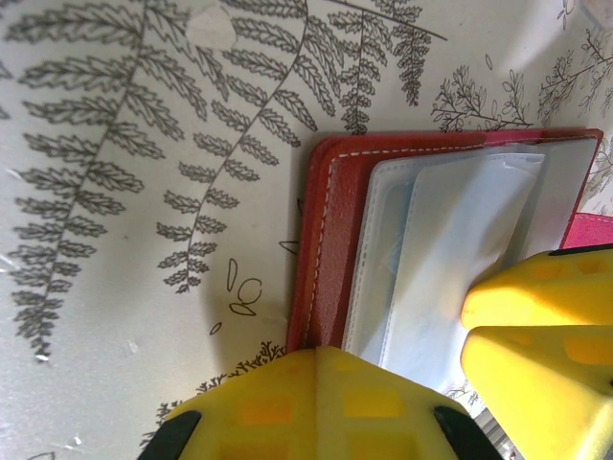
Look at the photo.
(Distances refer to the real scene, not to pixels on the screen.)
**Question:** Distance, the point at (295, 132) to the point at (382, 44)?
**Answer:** They're about 1.0 inches apart.

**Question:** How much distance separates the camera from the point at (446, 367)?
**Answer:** I'd estimate 5.7 inches.

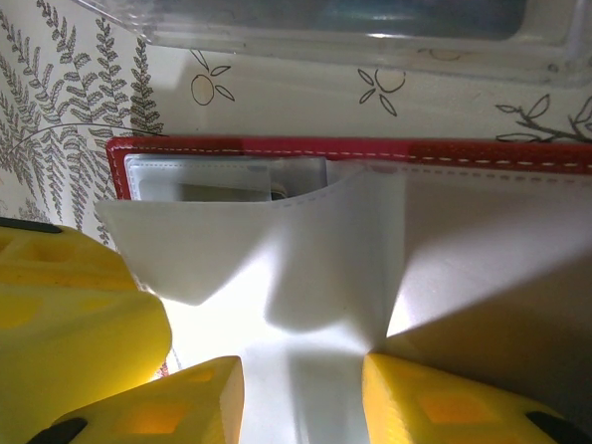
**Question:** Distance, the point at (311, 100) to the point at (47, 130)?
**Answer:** They're about 5.4 inches apart.

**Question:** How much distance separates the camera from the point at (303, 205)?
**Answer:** I'd estimate 3.3 inches.

